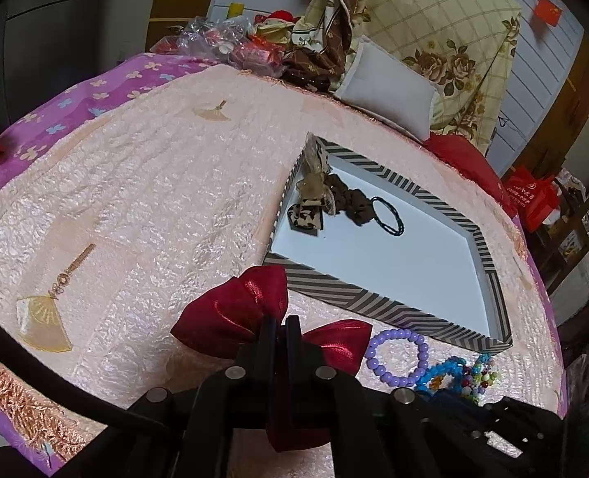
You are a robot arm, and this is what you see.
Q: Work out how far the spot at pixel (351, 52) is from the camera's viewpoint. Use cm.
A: 80.7 cm
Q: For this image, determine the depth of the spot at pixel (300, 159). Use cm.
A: 28.2 cm
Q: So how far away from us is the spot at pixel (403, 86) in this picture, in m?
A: 0.815 m
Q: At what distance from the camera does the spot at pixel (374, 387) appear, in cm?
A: 17.2 cm
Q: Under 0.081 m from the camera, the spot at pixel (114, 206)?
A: No
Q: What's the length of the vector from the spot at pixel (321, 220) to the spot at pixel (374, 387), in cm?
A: 16.2 cm
